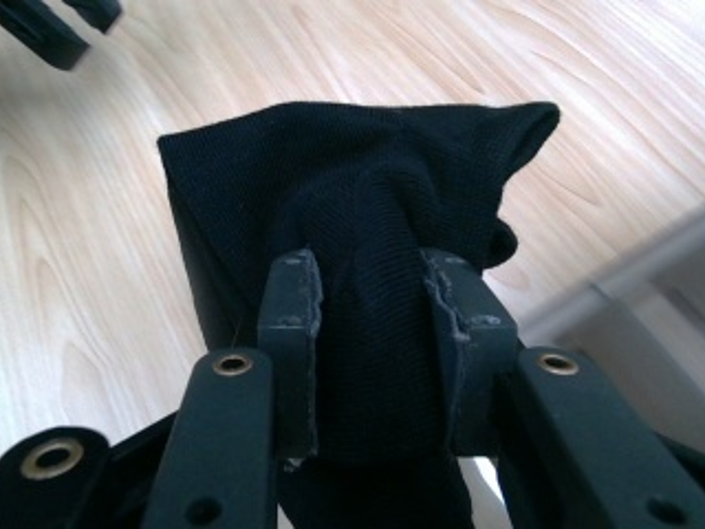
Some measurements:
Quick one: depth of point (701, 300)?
23.6 cm
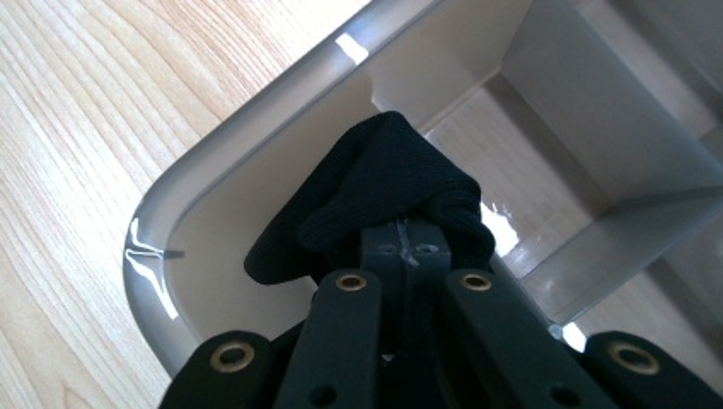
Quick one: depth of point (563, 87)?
12.2 cm
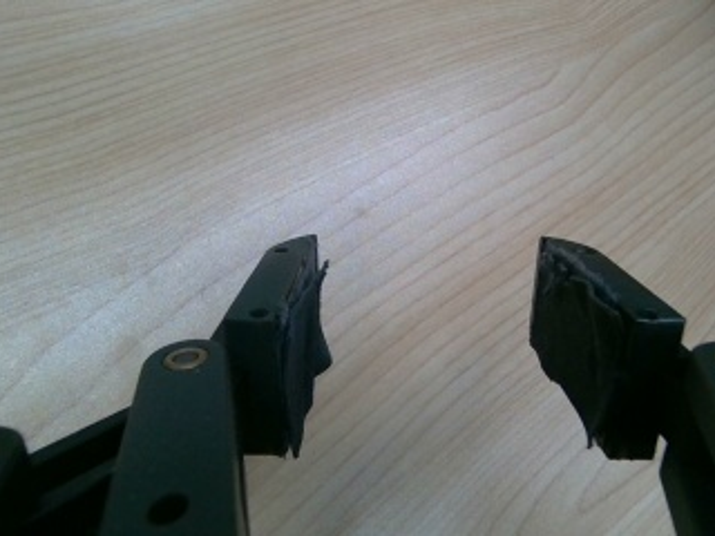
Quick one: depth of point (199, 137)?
14.8 cm
